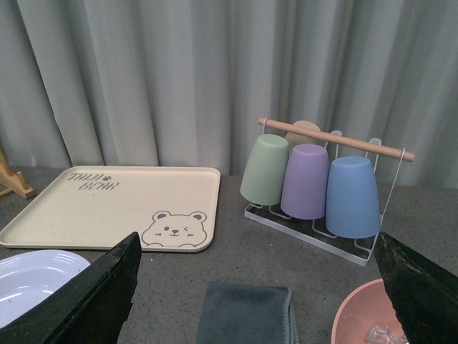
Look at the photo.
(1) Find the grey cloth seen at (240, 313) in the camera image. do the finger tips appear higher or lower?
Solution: In the camera image, the finger tips appear higher than the grey cloth seen at (240, 313).
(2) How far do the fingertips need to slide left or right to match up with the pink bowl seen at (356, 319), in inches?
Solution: 5.0 in to the right, more or less.
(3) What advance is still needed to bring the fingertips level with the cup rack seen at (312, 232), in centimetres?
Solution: Estimated 30.0 cm.
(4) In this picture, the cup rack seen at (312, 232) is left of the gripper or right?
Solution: For the cup rack seen at (312, 232), it's right.
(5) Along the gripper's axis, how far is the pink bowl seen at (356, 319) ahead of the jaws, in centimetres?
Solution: Estimated 10.6 cm.
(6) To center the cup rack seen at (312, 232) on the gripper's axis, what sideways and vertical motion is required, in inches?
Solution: Move the gripper 5.3 in to the right and 10.3 in down.
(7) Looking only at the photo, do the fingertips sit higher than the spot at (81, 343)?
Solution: Yes.
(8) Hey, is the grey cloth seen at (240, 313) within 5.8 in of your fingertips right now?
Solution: no
